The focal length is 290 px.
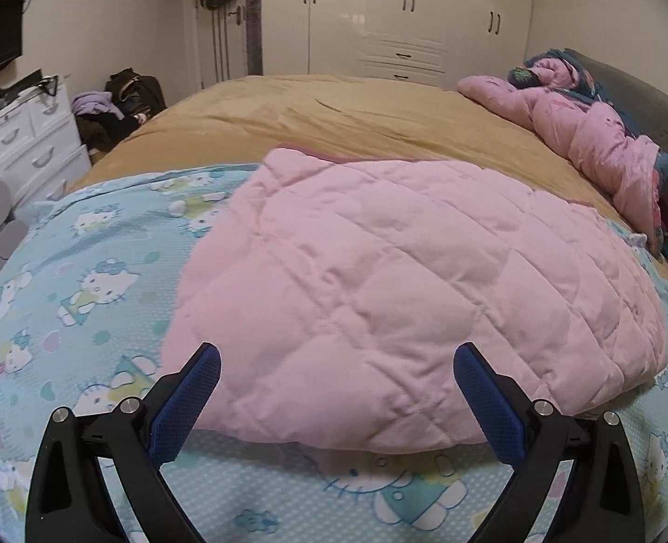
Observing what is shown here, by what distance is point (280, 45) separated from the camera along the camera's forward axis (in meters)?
1.791

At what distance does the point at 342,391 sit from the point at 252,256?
0.351 feet

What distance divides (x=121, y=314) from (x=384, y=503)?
0.304 m

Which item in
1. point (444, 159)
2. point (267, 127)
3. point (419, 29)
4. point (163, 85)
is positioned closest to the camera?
point (444, 159)

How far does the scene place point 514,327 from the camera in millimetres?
160

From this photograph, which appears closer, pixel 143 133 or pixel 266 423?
pixel 266 423

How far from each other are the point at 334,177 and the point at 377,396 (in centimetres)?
21.0

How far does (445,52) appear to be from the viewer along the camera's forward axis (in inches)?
70.11

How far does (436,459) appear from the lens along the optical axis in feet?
0.576

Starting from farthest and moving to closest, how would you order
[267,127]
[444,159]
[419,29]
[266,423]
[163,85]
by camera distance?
[163,85], [419,29], [267,127], [444,159], [266,423]

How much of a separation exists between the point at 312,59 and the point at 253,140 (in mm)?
2009

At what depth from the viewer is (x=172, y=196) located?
15.06 inches

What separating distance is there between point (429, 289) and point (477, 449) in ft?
0.472

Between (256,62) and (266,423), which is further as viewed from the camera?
(256,62)

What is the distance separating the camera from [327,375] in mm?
147

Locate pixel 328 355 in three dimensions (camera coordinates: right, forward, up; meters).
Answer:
(-0.003, 0.153, -0.046)

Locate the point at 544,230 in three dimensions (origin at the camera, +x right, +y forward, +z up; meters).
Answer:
(0.201, 0.217, 0.038)

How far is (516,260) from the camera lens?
19.0cm

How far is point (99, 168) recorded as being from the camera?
49.5 cm

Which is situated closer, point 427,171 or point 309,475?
point 309,475

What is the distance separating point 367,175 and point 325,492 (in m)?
0.278

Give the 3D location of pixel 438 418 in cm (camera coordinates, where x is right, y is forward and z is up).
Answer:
(6.1, 14.3, -8.5)

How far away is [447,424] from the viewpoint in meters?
0.142
